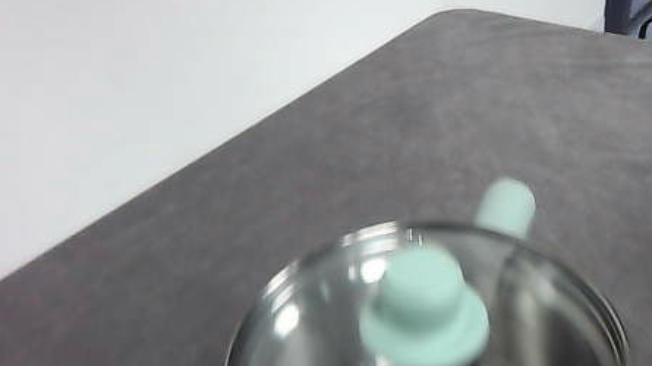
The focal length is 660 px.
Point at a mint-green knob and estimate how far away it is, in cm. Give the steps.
Location: (422, 324)
Opposite edges: (380, 290), (483, 345)
Apparent size = sqrt((483 - 380)^2 + (345 - 290)^2) = 117 px
Physical size ≈ 4.4 cm
Depth = focal length * physical size / apparent size = 660 * 4.4 / 117 = 24.8 cm
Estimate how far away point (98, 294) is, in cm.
51.9
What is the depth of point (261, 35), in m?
0.695
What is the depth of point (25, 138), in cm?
52.7
